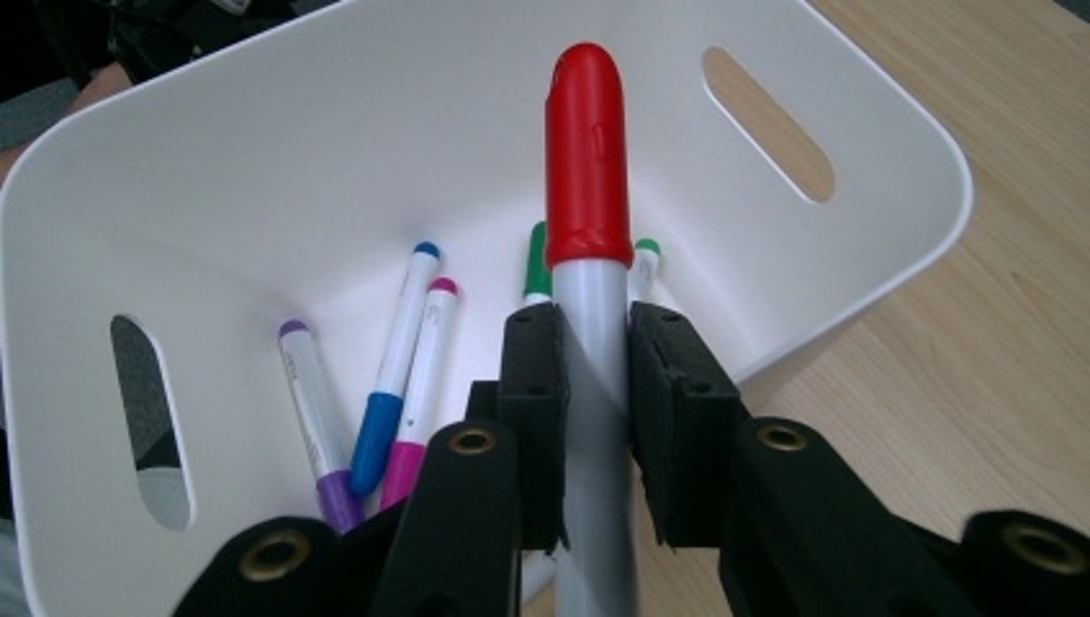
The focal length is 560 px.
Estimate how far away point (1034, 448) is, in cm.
25.7
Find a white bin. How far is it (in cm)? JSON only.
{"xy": [901, 142], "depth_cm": 16.9}
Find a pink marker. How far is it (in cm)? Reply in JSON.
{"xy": [422, 392], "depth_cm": 27.3}
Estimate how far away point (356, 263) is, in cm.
30.0
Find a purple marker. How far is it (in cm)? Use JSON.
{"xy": [312, 430], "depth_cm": 26.9}
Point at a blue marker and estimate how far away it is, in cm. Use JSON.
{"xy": [392, 374], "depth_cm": 27.5}
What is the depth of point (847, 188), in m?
0.20
